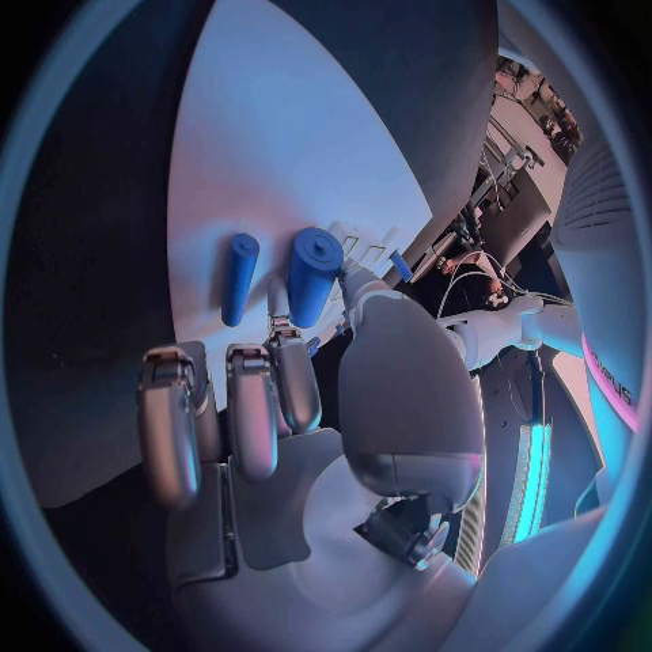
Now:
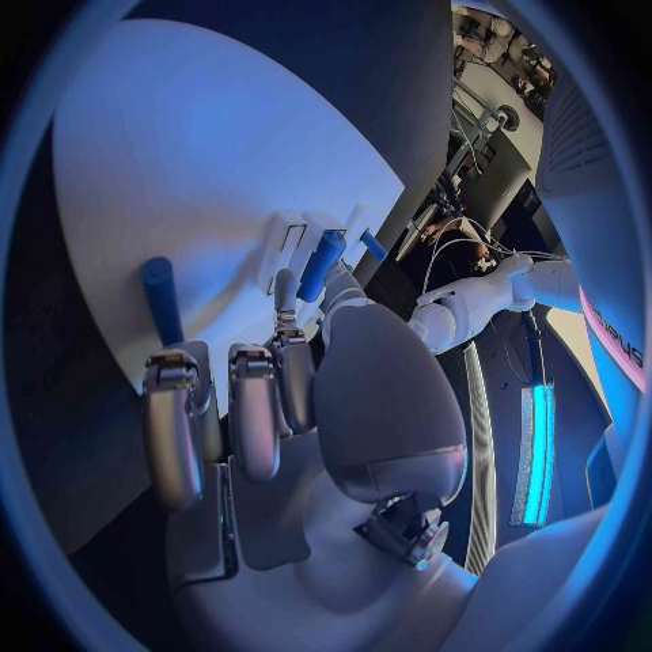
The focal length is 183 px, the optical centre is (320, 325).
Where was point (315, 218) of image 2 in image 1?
[364, 233]
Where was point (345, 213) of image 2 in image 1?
[383, 233]
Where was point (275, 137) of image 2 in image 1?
[352, 162]
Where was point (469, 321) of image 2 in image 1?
[478, 351]
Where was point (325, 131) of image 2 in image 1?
[385, 163]
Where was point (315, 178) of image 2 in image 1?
[370, 200]
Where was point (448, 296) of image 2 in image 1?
[461, 324]
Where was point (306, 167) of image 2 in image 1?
[366, 190]
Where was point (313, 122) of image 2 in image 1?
[379, 156]
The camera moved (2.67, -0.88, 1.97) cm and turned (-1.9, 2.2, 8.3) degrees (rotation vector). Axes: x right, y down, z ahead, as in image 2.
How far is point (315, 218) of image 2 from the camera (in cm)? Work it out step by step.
Same point in image 1: (364, 233)
Lens distortion: too large to triangulate
Depth by eye: about 13.4 cm
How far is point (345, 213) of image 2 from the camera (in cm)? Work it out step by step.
Same point in image 1: (383, 233)
Lens distortion: too large to triangulate
Depth by eye: about 18.3 cm
